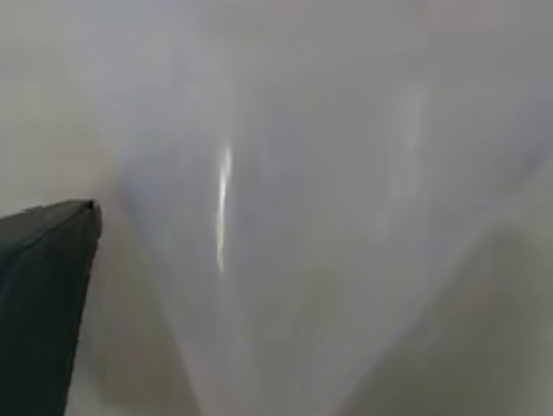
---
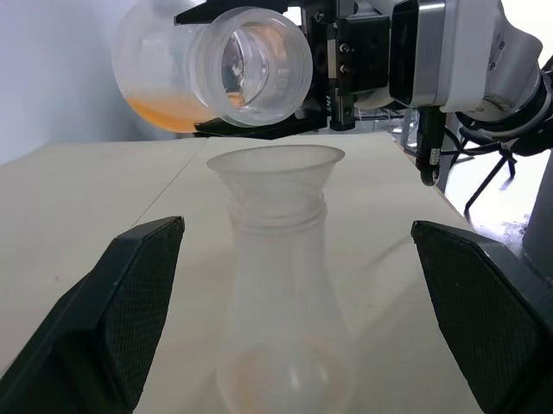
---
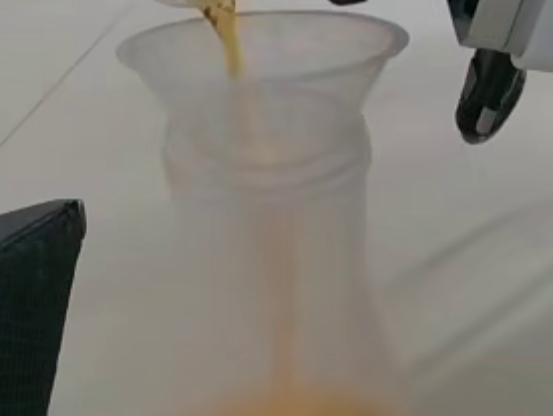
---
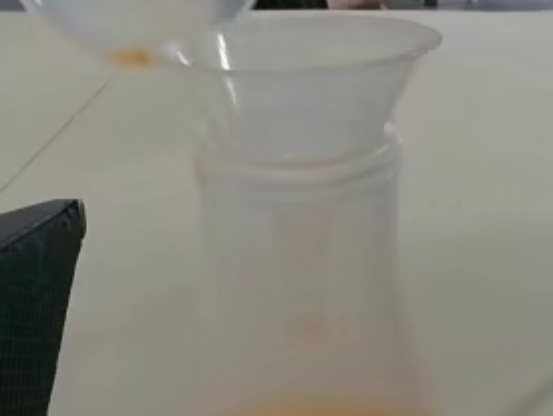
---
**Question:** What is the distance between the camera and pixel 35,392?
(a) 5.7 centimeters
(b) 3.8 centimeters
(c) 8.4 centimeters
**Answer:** (c) 8.4 centimeters

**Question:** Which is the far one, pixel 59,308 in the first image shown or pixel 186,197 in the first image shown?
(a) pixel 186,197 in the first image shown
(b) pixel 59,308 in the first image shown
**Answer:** (a) pixel 186,197 in the first image shown

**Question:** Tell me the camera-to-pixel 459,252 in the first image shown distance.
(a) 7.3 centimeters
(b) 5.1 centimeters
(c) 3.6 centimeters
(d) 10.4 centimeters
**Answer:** (d) 10.4 centimeters

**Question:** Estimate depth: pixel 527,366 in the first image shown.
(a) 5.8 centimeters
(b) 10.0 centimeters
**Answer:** (b) 10.0 centimeters

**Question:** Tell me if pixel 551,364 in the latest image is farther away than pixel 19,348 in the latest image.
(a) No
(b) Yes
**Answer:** (b) Yes

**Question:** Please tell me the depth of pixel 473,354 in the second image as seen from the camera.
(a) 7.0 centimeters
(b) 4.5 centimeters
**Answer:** (a) 7.0 centimeters

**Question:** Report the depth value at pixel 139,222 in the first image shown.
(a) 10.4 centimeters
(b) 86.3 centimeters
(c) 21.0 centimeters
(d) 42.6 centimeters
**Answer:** (a) 10.4 centimeters

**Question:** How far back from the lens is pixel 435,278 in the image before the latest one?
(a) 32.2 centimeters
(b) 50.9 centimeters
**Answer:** (a) 32.2 centimeters

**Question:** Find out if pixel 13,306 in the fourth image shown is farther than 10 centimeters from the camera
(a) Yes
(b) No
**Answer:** (b) No

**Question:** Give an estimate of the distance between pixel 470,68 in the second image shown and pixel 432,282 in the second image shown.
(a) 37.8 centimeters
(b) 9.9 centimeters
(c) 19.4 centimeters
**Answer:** (b) 9.9 centimeters

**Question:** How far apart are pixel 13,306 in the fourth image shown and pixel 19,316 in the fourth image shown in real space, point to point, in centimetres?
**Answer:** 0.2 centimeters

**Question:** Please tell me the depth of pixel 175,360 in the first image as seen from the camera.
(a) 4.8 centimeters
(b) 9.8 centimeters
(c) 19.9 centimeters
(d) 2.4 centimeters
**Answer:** (b) 9.8 centimeters

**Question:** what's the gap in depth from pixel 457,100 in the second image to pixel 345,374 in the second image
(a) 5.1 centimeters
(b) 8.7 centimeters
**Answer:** (a) 5.1 centimeters

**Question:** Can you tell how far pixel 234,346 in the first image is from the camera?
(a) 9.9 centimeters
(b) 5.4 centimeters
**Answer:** (a) 9.9 centimeters

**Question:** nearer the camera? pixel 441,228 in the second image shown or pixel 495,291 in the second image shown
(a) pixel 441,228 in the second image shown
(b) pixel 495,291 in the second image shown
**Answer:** (b) pixel 495,291 in the second image shown

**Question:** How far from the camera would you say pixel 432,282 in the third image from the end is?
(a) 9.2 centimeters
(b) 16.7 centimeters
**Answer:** (a) 9.2 centimeters

